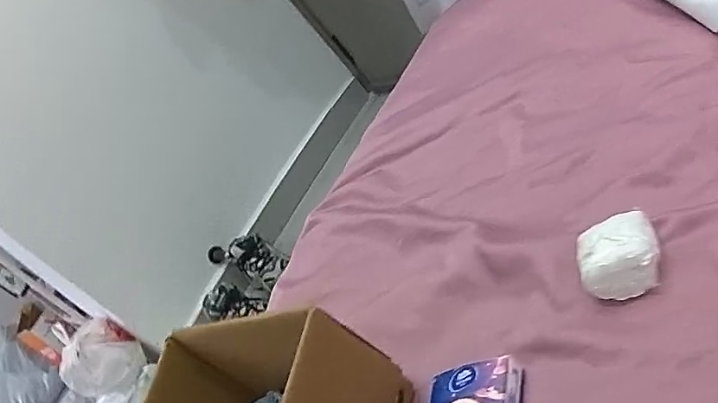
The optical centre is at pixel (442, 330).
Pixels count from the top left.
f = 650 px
Prompt: Estimate where the white crumpled wad is relative to the camera in 3D, returning x, y, z in m with axes x right, y down, z forward.
Response: (0.086, -0.023, 0.322)

